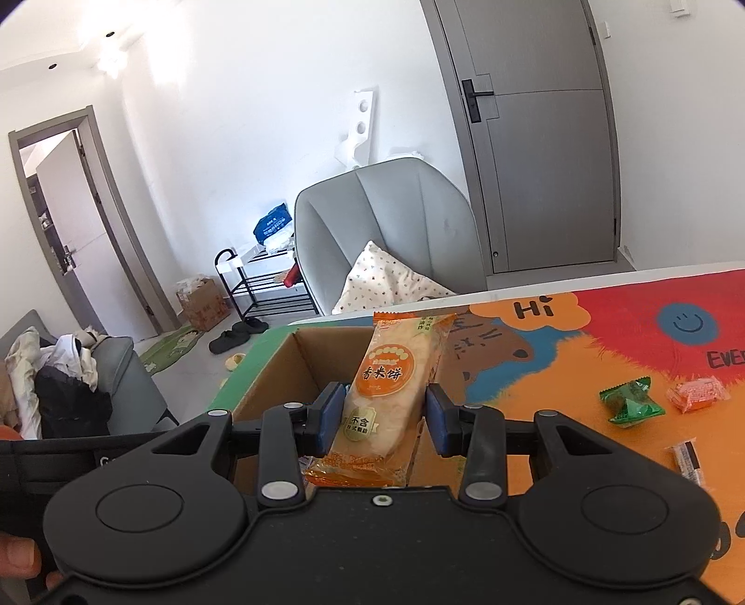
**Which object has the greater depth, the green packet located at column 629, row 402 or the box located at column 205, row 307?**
The box, I'd say.

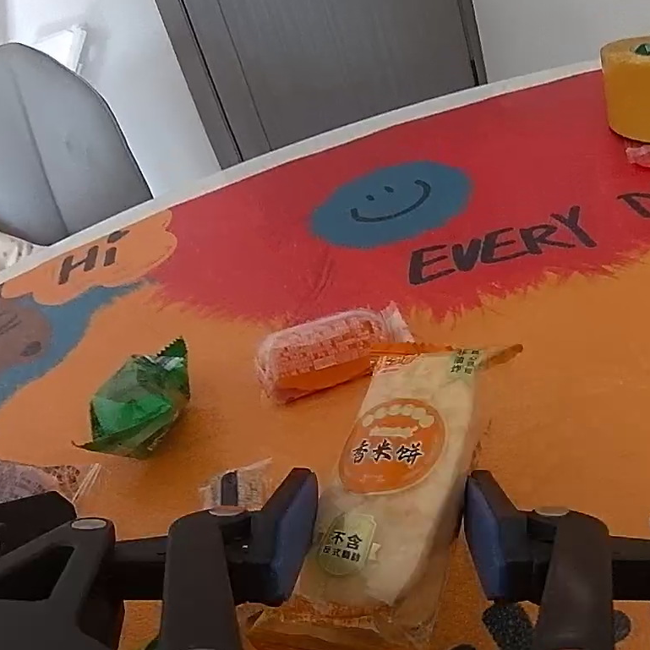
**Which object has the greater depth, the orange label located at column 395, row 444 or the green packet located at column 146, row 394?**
The green packet, I'd say.

